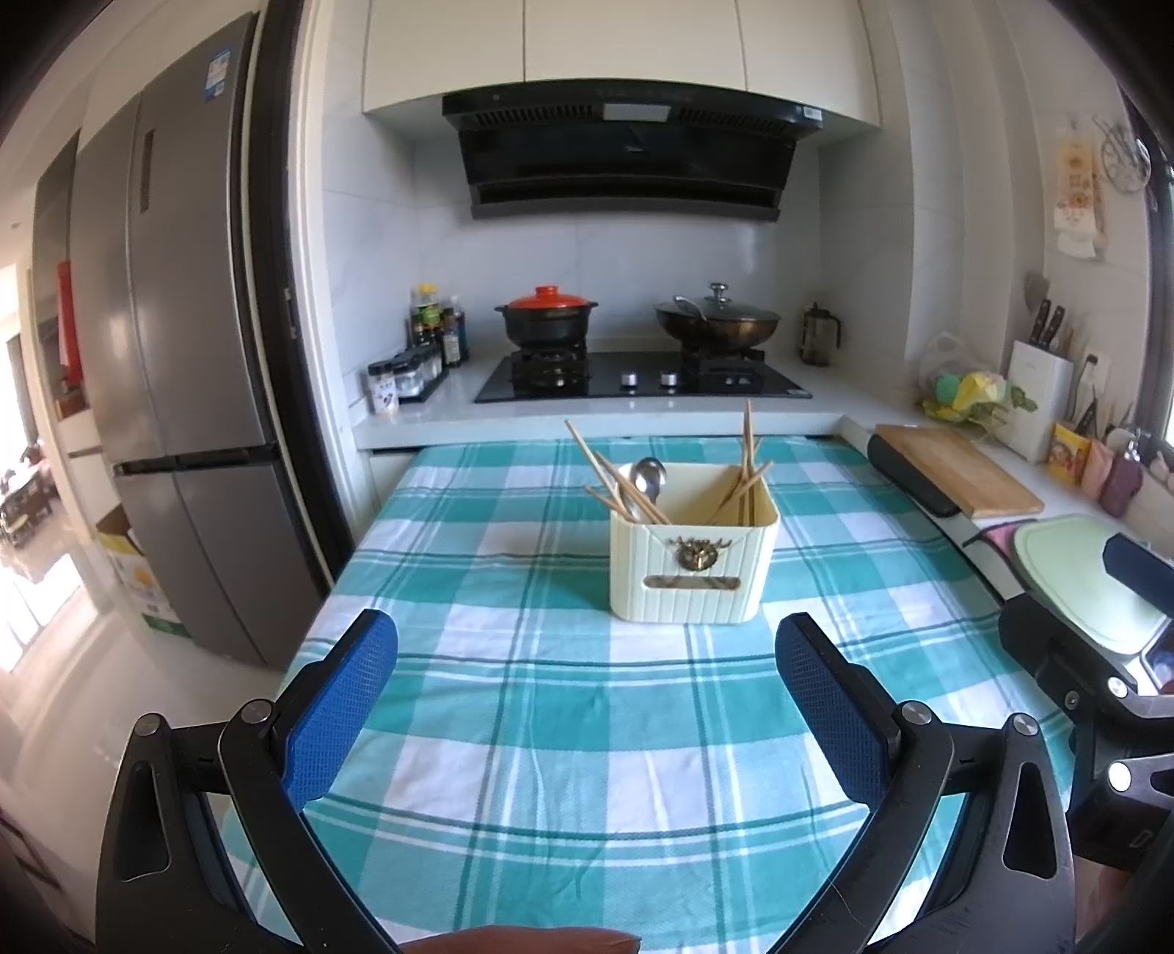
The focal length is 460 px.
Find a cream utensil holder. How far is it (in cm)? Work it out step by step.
Pixel: (690, 571)
Endpoints: (610, 541), (773, 545)
Size in the image = √((773 - 610)² + (545 - 541)²) = 163 px
Physical size ≈ 15.6 cm
Distance from the camera = focal length · physical size / size in the image = 460 · 15.6 / 163 = 44.0 cm
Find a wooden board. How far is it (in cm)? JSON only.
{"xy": [963, 478], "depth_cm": 53.9}
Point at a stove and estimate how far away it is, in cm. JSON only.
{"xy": [569, 372], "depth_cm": 106.2}
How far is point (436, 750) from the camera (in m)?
0.325
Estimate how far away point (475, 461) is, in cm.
80.8
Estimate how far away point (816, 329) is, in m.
1.189
